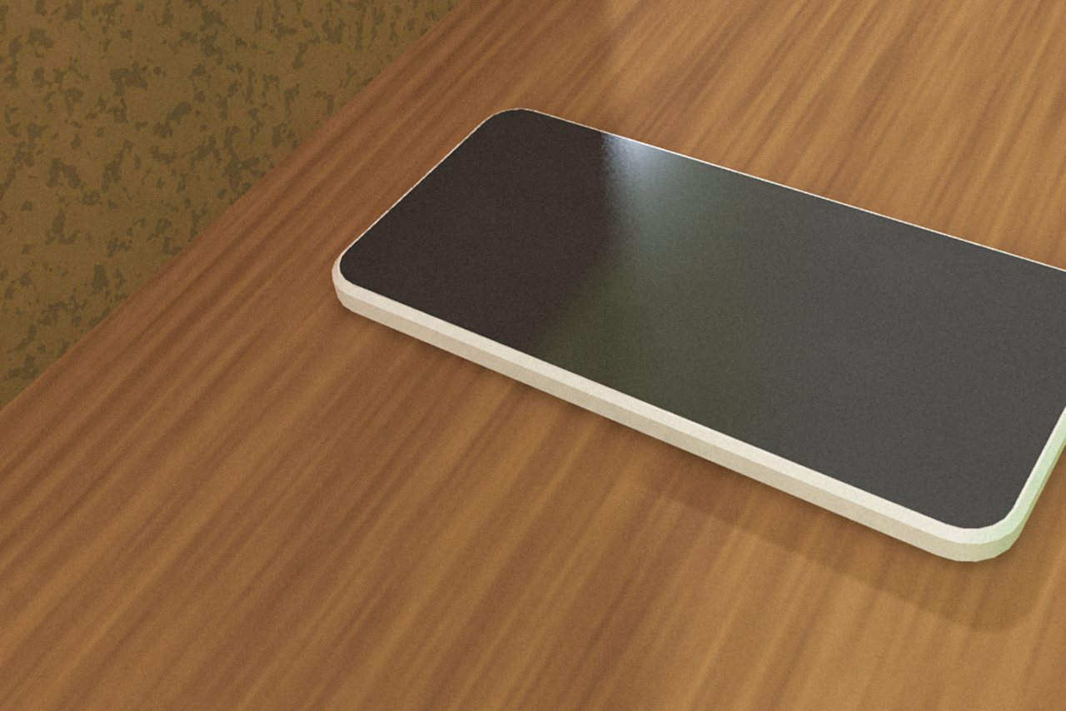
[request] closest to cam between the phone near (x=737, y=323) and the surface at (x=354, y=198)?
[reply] the phone near (x=737, y=323)
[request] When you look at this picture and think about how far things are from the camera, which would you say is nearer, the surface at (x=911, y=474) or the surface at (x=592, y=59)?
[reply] the surface at (x=911, y=474)
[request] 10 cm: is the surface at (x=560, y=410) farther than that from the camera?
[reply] yes
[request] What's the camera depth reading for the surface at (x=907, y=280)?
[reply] around 26.7 cm
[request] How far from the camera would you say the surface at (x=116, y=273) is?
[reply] around 29.8 cm
